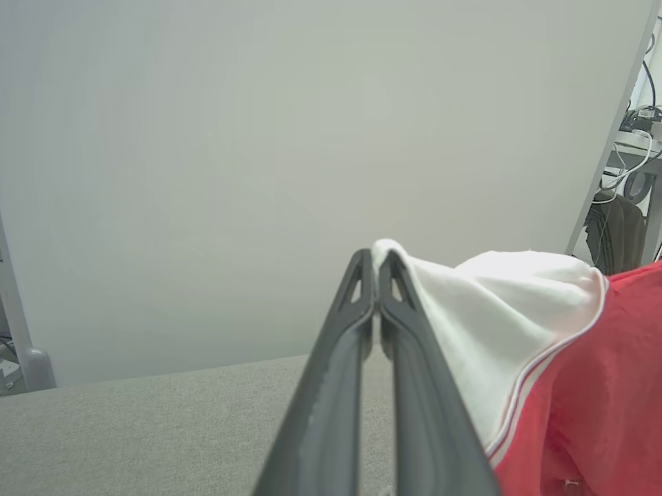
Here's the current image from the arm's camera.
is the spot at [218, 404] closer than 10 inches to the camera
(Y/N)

N

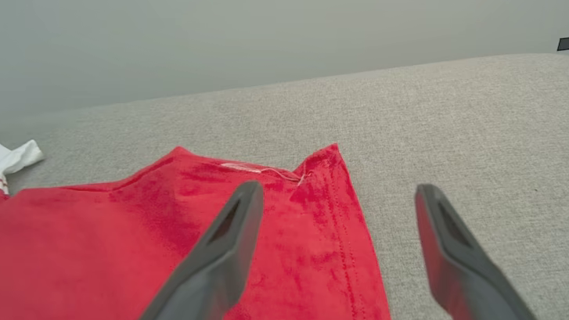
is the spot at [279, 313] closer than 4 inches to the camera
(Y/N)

N

